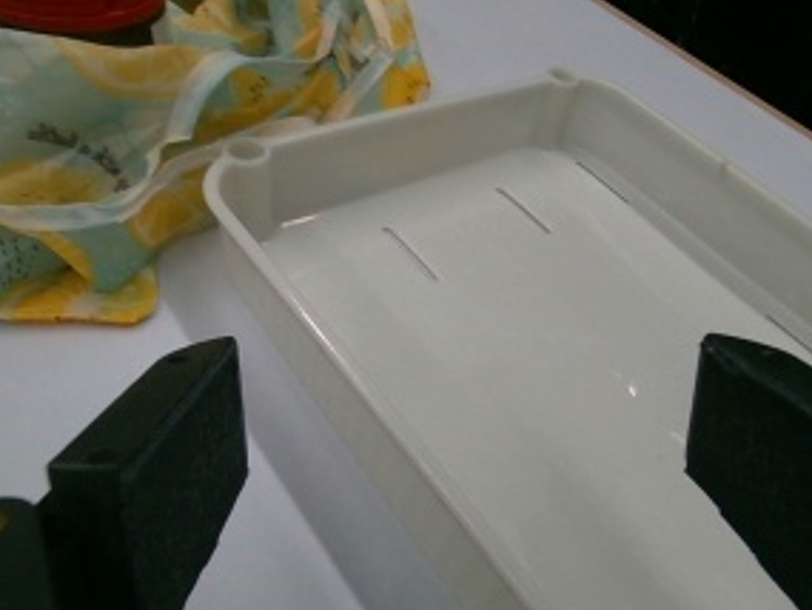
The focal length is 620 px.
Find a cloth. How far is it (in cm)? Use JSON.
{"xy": [15, 149], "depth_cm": 18.9}
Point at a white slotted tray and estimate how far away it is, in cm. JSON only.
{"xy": [497, 249], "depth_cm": 26.1}
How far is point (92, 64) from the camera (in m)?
0.185
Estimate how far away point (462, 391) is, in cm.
21.1
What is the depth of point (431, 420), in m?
0.202
